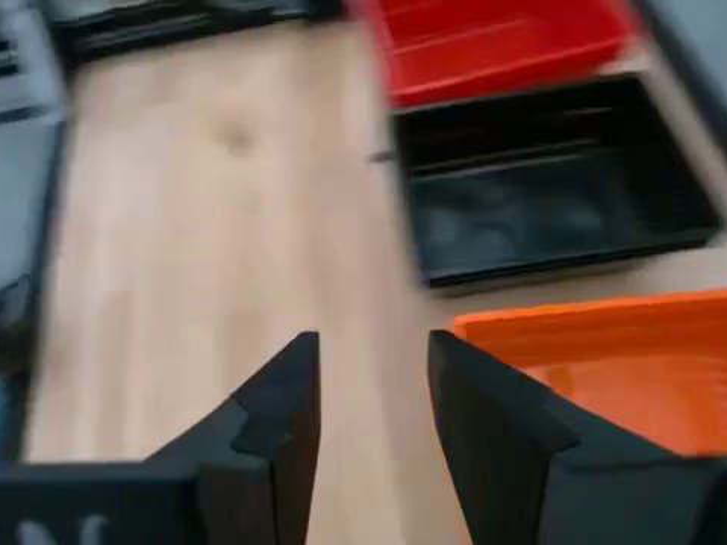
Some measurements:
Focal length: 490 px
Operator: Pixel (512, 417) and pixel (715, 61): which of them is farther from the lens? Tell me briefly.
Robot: Pixel (715, 61), I'd say.
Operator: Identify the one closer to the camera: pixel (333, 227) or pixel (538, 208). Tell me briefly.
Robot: Going with pixel (538, 208).
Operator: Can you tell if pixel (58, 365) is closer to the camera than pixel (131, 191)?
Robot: Yes.
